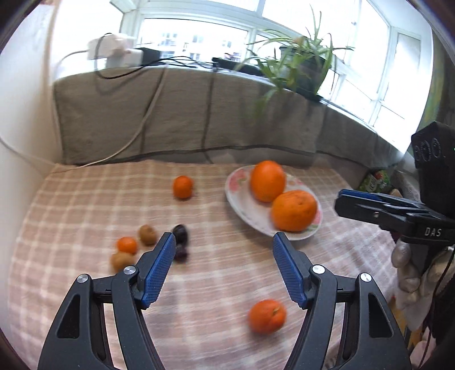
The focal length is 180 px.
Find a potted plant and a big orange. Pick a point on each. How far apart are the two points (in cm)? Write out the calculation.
Potted plant: pixel (285, 73), depth: about 22.6 cm
Big orange: pixel (267, 179), depth: about 28.1 cm
Difference in the image plane: about 17.3 cm
Depth difference = 28.1 - 22.6 = 5.5 cm
Total distance = sqrt(difference in the image plane^2 + depth difference^2) = sqrt(17.3^2 + 5.5^2) = 18.2 cm
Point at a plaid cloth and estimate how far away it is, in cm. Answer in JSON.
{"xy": [78, 215], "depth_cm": 20.5}
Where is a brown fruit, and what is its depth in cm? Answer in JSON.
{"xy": [121, 260], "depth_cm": 16.4}
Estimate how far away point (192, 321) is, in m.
0.147
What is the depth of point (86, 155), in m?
0.303
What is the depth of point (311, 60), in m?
0.290
